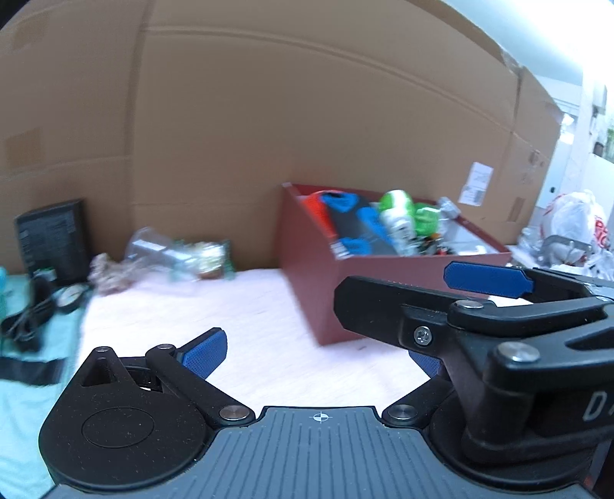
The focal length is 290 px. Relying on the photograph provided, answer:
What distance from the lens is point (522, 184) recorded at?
2.095 ft

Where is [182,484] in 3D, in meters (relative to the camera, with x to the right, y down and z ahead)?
(-0.024, 0.040, 0.036)

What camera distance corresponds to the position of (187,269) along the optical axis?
0.306 m

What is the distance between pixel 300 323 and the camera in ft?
0.974

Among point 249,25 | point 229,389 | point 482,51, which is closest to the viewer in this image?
point 229,389

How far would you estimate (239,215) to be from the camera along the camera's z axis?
14.17 inches

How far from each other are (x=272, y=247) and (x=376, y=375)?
0.754ft

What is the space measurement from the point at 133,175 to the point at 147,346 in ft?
0.639

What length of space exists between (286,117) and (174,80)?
0.467 feet

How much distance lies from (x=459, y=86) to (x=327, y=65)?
255 millimetres

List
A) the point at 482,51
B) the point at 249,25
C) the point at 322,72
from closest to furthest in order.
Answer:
the point at 249,25
the point at 322,72
the point at 482,51

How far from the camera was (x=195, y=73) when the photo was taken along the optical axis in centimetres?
24.5

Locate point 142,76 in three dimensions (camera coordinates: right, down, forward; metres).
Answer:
(-0.189, -0.201, 0.221)

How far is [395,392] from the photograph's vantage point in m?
0.238

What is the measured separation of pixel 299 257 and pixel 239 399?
16.2 cm

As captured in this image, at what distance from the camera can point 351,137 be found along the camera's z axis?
0.366 metres

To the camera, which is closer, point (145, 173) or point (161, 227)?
point (145, 173)

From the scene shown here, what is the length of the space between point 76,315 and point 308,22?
425 millimetres

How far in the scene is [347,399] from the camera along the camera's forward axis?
0.738ft

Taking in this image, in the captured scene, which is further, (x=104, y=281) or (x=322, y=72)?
(x=322, y=72)

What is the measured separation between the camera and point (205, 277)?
32.3 cm

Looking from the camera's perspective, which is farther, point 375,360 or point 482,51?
point 482,51

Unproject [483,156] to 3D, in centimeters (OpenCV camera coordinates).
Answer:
(34.7, -22.1, 50.4)
